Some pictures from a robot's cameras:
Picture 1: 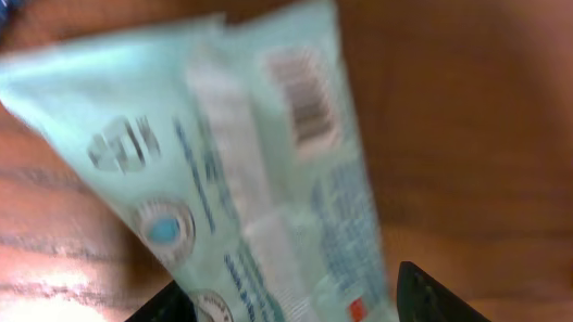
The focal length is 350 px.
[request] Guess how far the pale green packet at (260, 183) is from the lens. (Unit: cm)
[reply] 10.6 centimeters.
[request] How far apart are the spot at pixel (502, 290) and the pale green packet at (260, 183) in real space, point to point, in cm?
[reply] 11.7 centimeters.
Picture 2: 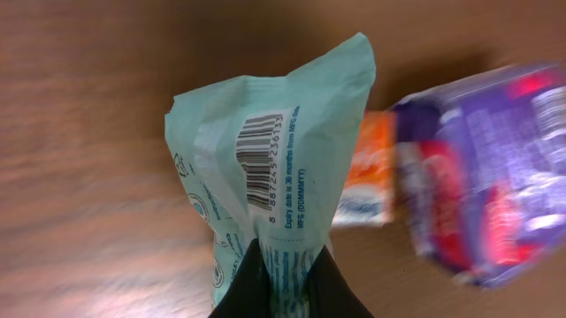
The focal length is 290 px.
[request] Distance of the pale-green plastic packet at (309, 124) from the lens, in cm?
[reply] 7.5 centimeters.
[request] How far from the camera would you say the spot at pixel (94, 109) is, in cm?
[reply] 15.7 centimeters.
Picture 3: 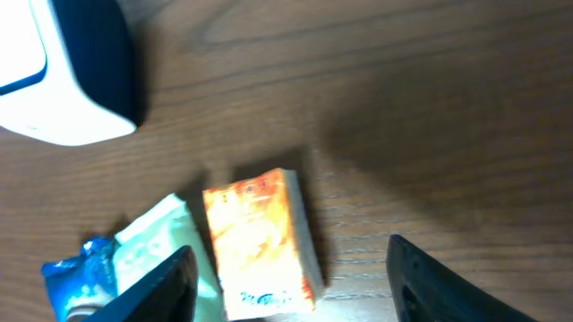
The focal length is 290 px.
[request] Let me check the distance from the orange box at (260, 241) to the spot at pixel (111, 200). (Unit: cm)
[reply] 14.8 centimeters.
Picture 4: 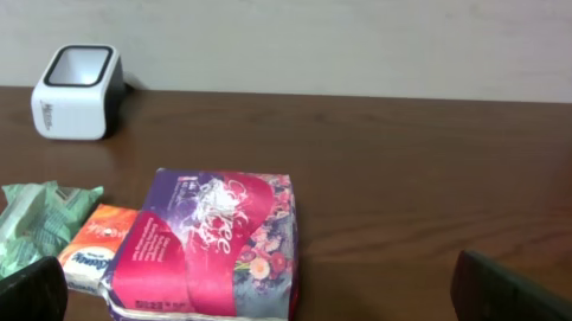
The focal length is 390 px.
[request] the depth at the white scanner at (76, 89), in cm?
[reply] 42.1 centimeters.
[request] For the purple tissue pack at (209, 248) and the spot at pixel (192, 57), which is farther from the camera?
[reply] The spot at pixel (192, 57).
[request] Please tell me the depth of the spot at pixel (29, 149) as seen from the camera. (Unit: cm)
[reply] 42.3 centimeters.
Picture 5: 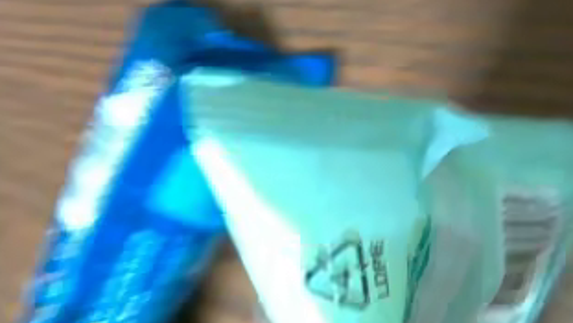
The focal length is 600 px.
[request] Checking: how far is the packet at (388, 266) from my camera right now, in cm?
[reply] 8.4 centimeters.
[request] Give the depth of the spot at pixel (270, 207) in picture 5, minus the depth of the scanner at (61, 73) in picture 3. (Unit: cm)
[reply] -8.1 centimeters.
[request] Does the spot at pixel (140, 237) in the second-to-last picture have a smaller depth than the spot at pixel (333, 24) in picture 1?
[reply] No.
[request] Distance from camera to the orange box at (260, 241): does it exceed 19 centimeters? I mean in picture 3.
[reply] No.
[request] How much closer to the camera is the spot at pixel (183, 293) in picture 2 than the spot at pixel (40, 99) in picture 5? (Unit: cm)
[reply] 5.1 centimeters.
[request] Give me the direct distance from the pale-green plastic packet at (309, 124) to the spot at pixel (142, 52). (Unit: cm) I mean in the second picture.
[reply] 13.8 centimeters.
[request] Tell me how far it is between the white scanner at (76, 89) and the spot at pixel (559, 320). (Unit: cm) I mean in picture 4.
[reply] 46.9 centimeters.
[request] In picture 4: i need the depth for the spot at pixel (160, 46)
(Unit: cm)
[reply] 54.4 centimeters.
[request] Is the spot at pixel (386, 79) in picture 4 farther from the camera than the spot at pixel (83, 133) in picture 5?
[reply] Yes.
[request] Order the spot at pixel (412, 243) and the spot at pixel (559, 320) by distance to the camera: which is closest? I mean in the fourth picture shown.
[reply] The spot at pixel (559, 320).
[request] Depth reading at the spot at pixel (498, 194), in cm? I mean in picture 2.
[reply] 18.3 centimeters.
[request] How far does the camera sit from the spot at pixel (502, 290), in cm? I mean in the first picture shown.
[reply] 14.6 centimeters.
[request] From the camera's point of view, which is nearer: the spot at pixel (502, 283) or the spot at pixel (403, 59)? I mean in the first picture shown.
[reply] The spot at pixel (403, 59).
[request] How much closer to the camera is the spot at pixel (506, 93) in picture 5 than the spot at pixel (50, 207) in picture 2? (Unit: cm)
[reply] 2.1 centimeters.
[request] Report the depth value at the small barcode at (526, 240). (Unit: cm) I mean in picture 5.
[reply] 10.7 centimeters.
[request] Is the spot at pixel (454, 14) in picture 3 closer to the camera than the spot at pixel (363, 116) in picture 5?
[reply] No.
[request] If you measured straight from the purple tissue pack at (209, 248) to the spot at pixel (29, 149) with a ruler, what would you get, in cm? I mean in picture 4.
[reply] 31.7 centimeters.
